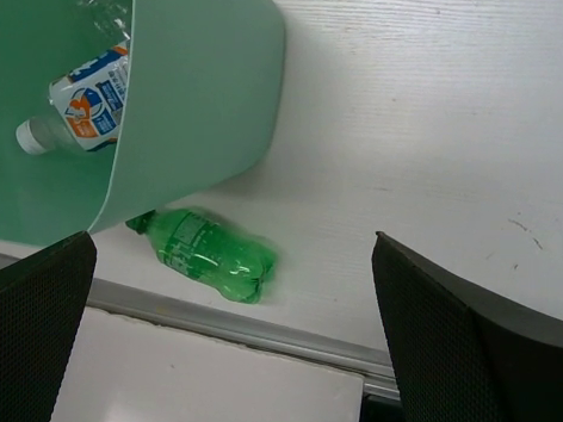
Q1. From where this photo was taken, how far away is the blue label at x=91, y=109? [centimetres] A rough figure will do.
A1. It's 34cm away.

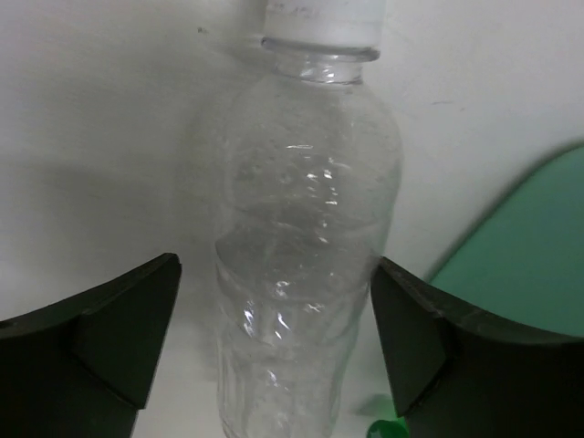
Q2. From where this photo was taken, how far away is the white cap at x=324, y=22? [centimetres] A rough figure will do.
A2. It's 12cm away.

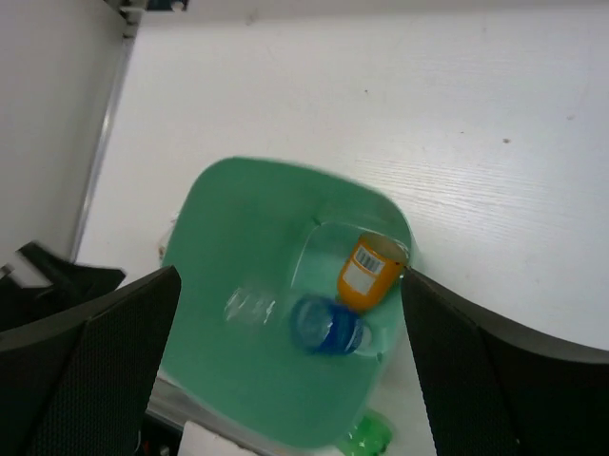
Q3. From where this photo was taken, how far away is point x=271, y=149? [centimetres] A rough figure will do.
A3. It's 60cm away.

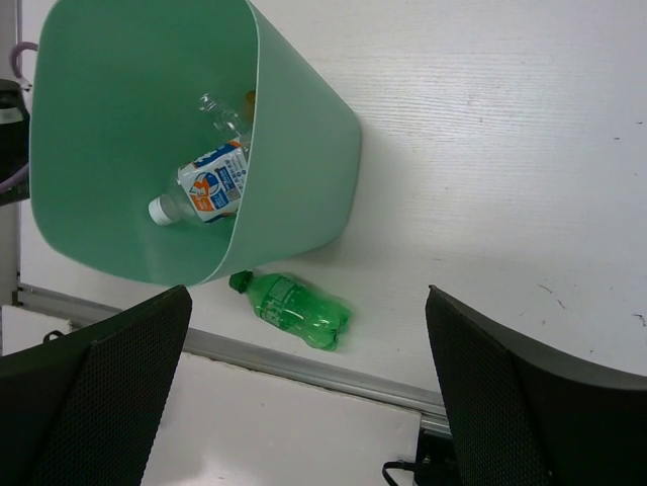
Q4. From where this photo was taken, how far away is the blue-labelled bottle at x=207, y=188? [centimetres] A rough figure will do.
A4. It's 38cm away.

